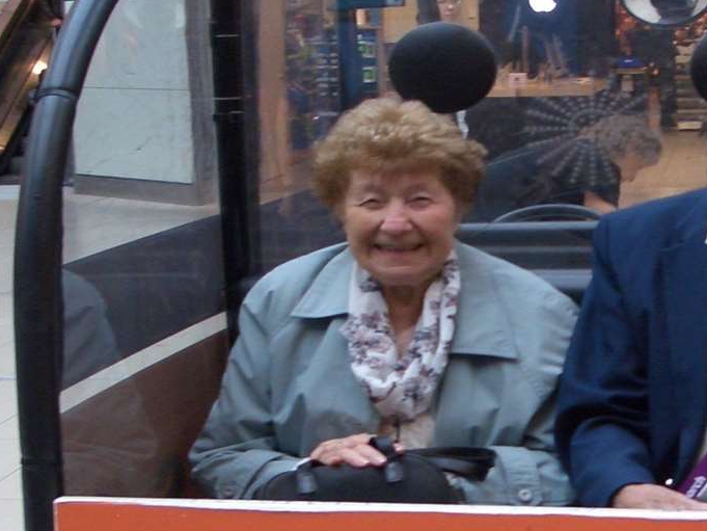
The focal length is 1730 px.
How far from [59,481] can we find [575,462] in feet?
2.53

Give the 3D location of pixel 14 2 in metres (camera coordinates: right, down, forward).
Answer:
(-3.45, -2.68, 17.81)

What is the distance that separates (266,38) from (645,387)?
122cm

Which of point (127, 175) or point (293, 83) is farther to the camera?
point (293, 83)

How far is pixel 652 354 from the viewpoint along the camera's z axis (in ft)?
8.69

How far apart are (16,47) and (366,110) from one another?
14.8 metres

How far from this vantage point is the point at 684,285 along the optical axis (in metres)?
2.62

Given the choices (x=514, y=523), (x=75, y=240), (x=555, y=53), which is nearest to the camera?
(x=514, y=523)

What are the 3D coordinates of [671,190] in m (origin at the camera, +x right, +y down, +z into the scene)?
(0.61, -0.14, 3.30)

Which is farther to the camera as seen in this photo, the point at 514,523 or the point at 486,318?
the point at 486,318

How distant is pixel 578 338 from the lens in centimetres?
275

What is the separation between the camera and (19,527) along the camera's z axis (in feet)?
16.8

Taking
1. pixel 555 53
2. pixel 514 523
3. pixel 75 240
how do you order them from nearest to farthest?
pixel 514 523 → pixel 75 240 → pixel 555 53

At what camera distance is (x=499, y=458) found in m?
2.74

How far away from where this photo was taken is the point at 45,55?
1672cm

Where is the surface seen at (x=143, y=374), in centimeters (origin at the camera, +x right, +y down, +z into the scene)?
(-35, 18, 290)

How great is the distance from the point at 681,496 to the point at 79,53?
1.08 m

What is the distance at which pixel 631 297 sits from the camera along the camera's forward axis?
266cm

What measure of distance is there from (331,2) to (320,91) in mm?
181

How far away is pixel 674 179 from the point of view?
130 inches

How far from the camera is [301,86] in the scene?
138 inches

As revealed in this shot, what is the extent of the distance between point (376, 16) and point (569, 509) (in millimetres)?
1493
